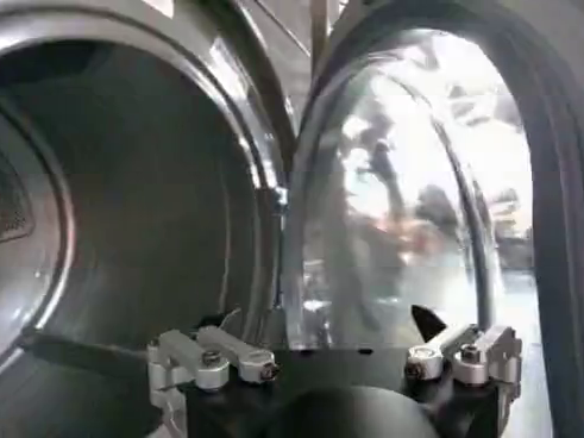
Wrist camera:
Check if the point at 195,300 is closer to camera than the point at 491,338.
A. Yes B. No
B
Check whether the point at 198,312 lies at a greater depth than the point at 469,364.
A. No B. Yes
B
How far is the point at 344,396 from me, looking through this camera?
A. 118 mm B. 226 mm
A
Checking: how far is the point at 208,404 from my camera right now?
A. 38 mm B. 217 mm C. 122 mm D. 68 mm
C
How far is the point at 257,161 from me, looking through this camera?
A. 320 mm B. 526 mm
B
